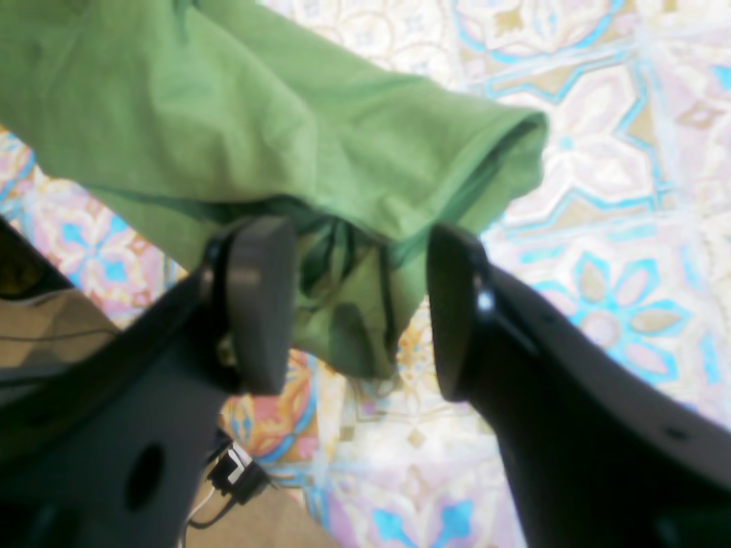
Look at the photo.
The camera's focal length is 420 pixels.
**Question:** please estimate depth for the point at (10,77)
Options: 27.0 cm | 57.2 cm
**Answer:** 27.0 cm

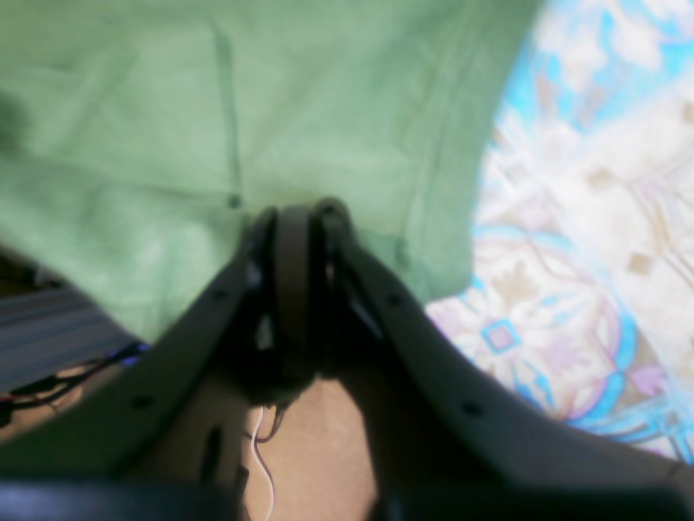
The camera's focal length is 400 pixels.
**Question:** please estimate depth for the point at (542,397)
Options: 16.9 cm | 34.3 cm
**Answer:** 16.9 cm

